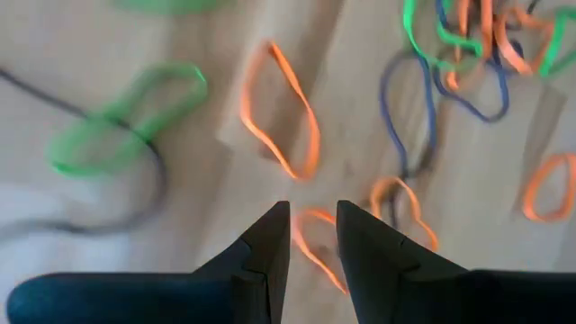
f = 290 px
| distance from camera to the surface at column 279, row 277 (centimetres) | 8 |
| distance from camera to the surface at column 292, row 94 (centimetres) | 17 |
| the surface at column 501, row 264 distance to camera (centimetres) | 23 |
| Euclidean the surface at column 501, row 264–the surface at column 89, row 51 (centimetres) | 31 |
